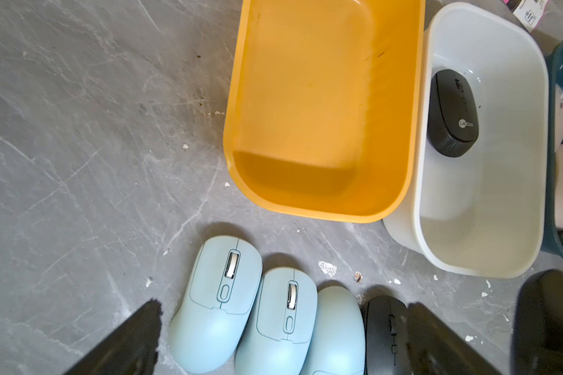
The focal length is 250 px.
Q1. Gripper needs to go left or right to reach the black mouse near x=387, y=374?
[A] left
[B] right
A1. B

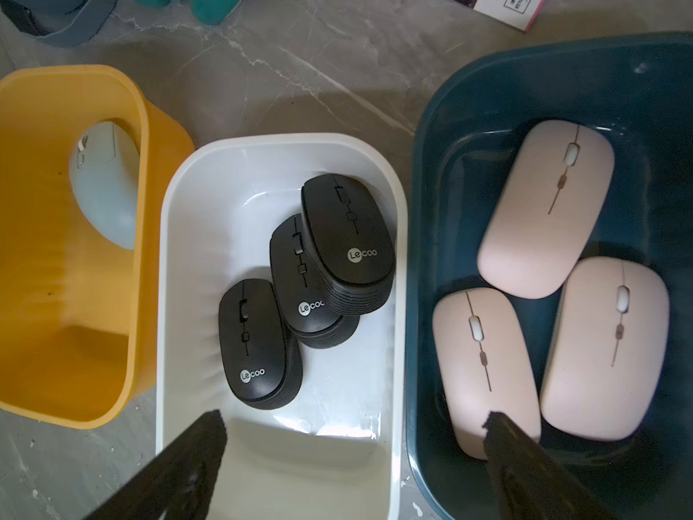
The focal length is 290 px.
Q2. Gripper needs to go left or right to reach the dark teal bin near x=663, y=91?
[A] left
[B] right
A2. B

